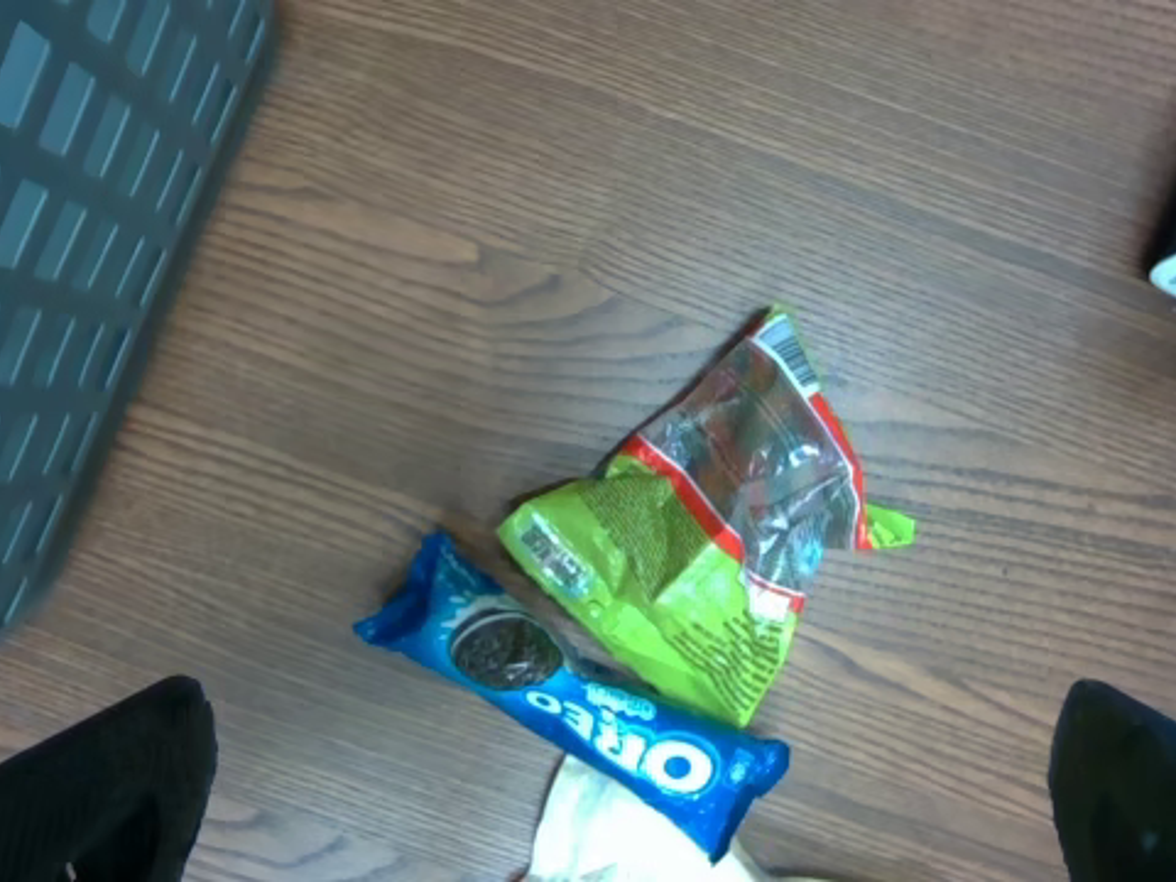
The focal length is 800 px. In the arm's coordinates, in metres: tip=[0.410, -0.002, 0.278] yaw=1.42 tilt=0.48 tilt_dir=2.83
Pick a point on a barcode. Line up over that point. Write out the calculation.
Barcode: pixel (777, 334)
Spot straight below the gripper: (571, 531)
Error right in the picture ≈ 0.092 m
Error up in the picture ≈ 0.089 m
Picture right, in the arm's axes = (cos(yaw), sin(yaw)) = (cos(1.42), sin(1.42)) = (0.150, 0.989)
Picture up, in the arm's axes = (-sin(yaw), cos(yaw)) = (-0.989, 0.150)
Move = error right × picture right + error up × picture up = 0.092 × (0.150, 0.989) + 0.089 × (-0.989, 0.150) = (-0.074, 0.104) m
Target = tip + move = (0.410, -0.002) + (-0.074, 0.104) = (0.336, 0.102) m
Distance to move = √((-0.074)² + 0.104²) = 0.128 m
Lined up to begin with (within 0.02 m)? 0.128 ≥ 0.02, so no
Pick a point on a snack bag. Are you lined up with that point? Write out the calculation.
Snack bag: pixel (674, 547)
Spot straight below the gripper: (571, 531)
Error right in the picture ≈ 0.044 m
Error up in the picture ≈ -0.006 m
Picture right, in the arm's axes = (cos(yaw), sin(yaw)) = (cos(1.42), sin(1.42)) = (0.150, 0.989)
Picture up, in the arm's axes = (-sin(yaw), cos(yaw)) = (-0.989, 0.150)
Move = error right × picture right + error up × picture up = 0.044 × (0.150, 0.989) + (-0.006) × (-0.989, 0.150) = (0.013, 0.043) m
Target = tip + move = (0.410, -0.002) + (0.013, 0.043) = (0.423, 0.041) m
Distance to move = √(0.013² + 0.043²) = 0.045 m
Lined up (within 0.02 m)? 0.045 ≥ 0.02, so no
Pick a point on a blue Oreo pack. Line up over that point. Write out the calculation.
Blue Oreo pack: pixel (697, 768)
Spot straight below the gripper: (571, 531)
Error right in the picture ≈ 0.054 m
Error up in the picture ≈ -0.101 m
Picture right, in the arm's axes = (cos(yaw), sin(yaw)) = (cos(1.42), sin(1.42)) = (0.150, 0.989)
Picture up, in the arm's axes = (-sin(yaw), cos(yaw)) = (-0.989, 0.150)
Move = error right × picture right + error up × picture up = 0.054 × (0.150, 0.989) + (-0.101) × (-0.989, 0.150) = (0.108, 0.038) m
Target = tip + move = (0.410, -0.002) + (0.108, 0.038) = (0.518, 0.036) m
Distance to move = √(0.108² + 0.038²) = 0.114 m
Lined up to begin with (within 0.02 m)? 0.114 ≥ 0.02, so no
